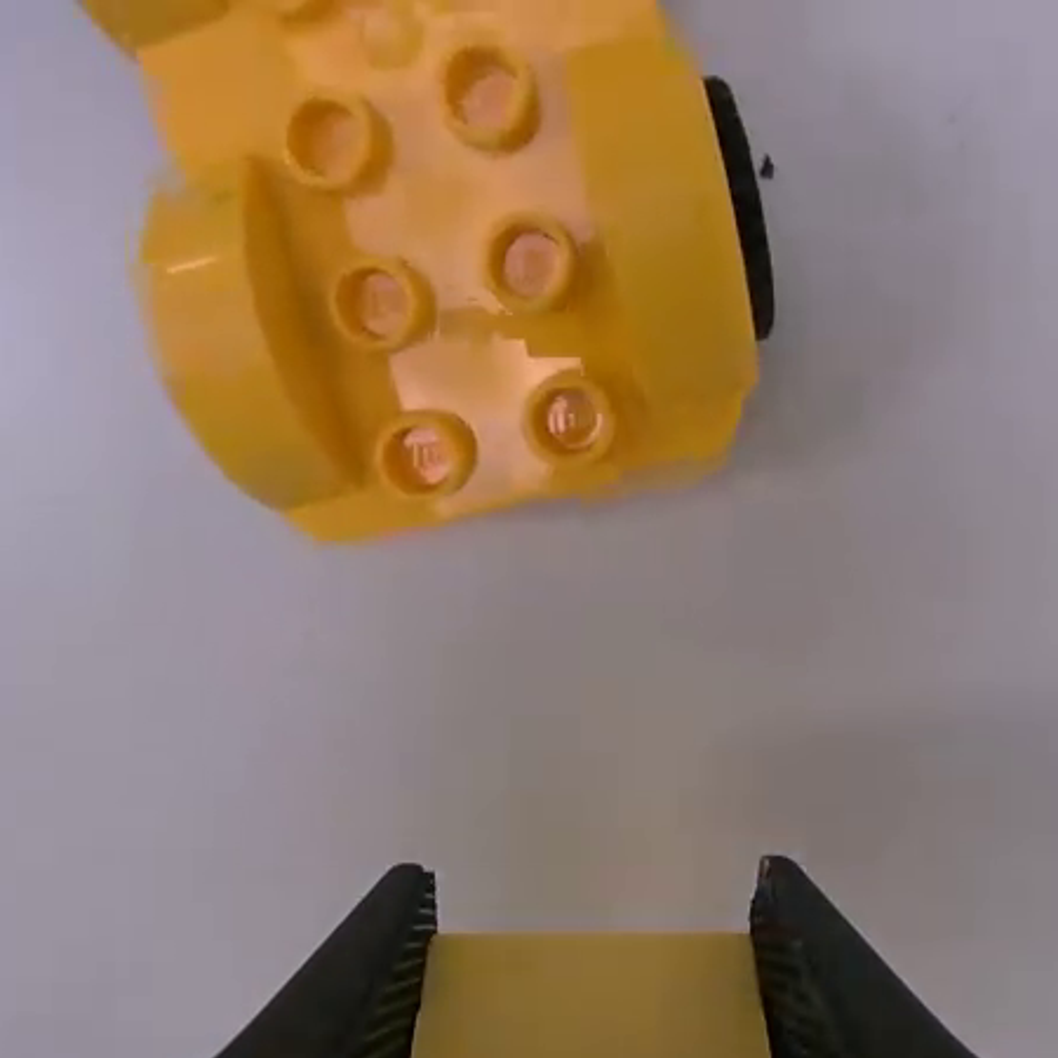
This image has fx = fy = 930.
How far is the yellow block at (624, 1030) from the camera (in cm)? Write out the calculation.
Actual size ≈ 3.2 cm
Edge pixels: (414, 1030), (765, 1030)
Size in pixels = 765 - 414 = 351 px
Distance = focal length × actual size / size in pixels = 930 × 3.2 / 351 = 8.5 cm
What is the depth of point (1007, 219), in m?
0.103
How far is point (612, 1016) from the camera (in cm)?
8.4
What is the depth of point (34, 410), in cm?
12.0
